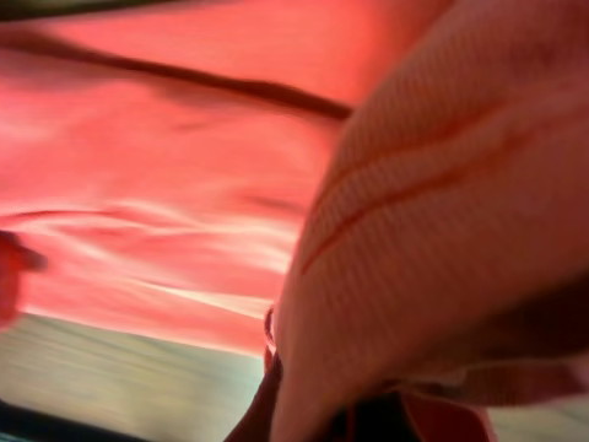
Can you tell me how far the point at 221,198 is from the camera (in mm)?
143

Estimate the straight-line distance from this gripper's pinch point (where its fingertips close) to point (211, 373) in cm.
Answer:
17.1

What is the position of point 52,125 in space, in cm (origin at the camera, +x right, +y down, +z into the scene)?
(-8.2, -3.2, 13.9)

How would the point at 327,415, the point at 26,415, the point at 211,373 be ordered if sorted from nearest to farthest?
the point at 327,415, the point at 211,373, the point at 26,415

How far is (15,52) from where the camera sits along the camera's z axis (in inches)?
5.30

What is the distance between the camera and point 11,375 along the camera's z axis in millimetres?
315

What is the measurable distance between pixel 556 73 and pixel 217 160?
10.3 cm

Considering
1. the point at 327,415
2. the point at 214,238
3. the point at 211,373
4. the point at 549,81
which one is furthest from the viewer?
the point at 211,373

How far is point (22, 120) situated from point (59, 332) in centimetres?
16.9

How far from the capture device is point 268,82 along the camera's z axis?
0.124 m

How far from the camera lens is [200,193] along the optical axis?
143mm

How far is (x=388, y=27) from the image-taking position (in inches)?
4.33

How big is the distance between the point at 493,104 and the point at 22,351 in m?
0.330

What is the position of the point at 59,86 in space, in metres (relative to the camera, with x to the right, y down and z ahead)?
(-0.077, -0.044, 0.134)

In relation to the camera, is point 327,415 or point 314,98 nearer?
point 327,415

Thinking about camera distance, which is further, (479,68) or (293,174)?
(293,174)

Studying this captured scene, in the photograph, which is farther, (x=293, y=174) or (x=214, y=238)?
(x=214, y=238)

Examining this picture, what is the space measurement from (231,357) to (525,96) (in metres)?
0.196

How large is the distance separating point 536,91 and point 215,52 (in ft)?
0.303

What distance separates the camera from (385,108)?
0.108 m

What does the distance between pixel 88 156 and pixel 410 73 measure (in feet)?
0.364

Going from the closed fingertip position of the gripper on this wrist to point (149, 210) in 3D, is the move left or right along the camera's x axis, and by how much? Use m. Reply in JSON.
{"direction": "left", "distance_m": 0.060}

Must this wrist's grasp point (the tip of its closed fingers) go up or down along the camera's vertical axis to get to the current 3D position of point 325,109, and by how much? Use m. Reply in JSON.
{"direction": "up", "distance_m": 0.070}

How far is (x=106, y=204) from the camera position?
0.498ft

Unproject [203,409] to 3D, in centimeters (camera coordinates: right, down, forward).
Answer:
(-6.2, 12.8, 27.4)

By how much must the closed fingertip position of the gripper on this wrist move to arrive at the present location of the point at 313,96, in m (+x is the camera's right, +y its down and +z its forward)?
(0.000, -0.073, 0.029)

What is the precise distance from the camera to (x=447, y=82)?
0.336 feet
